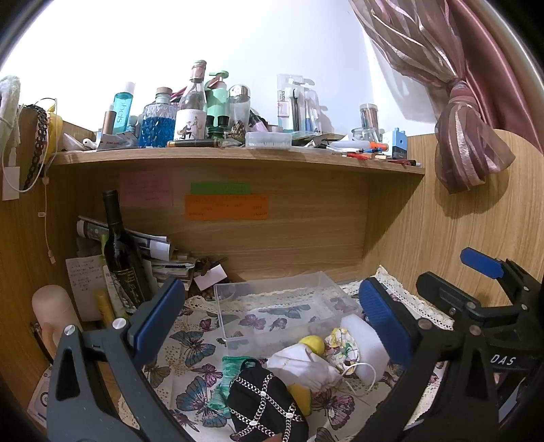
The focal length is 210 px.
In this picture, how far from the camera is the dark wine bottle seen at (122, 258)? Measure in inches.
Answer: It's 11.2 in away.
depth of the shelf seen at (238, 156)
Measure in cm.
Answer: Around 28.0 cm.
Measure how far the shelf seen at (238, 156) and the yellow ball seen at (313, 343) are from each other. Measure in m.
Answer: I'd say 0.313 m.
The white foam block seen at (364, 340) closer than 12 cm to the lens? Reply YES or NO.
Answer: NO.
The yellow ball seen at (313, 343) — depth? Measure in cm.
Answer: Roughly 29.6 cm.
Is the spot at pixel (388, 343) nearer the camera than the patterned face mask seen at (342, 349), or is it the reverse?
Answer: I'd say the spot at pixel (388, 343).
